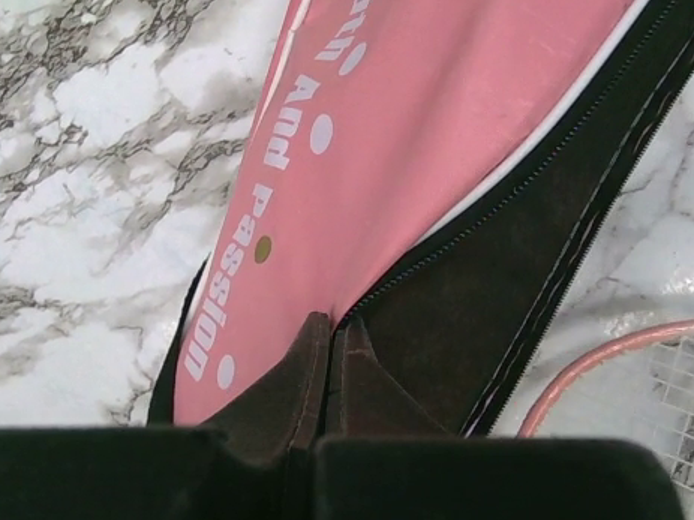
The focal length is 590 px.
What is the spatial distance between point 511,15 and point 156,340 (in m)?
0.230

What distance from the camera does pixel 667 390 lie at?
0.857 feet

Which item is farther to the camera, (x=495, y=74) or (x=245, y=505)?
(x=495, y=74)

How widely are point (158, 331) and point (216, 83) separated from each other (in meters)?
0.127

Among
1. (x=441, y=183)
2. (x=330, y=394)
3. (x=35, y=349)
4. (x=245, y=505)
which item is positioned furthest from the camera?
(x=35, y=349)

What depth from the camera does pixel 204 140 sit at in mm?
289

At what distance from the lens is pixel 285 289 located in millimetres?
165

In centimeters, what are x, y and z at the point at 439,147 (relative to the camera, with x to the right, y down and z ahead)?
(2.4, -2.8, 14.8)

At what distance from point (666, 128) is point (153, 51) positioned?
24.5 cm

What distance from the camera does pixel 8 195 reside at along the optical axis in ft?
1.012

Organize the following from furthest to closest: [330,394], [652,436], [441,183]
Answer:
1. [652,436]
2. [441,183]
3. [330,394]

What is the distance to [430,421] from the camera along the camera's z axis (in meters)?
0.081

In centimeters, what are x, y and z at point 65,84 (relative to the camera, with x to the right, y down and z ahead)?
(-14.4, -8.9, 30.0)

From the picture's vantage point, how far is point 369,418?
0.082m

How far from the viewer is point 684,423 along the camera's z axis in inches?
10.27

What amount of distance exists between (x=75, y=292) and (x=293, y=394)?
25.0 cm

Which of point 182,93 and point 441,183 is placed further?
point 182,93

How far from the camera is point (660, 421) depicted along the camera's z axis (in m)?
0.263

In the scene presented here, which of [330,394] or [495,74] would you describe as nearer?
[330,394]

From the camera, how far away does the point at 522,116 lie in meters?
0.145

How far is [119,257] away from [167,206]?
3.7 cm

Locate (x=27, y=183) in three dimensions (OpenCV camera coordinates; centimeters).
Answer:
(-16.6, -4.0, 30.6)

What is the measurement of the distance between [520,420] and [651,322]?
74mm
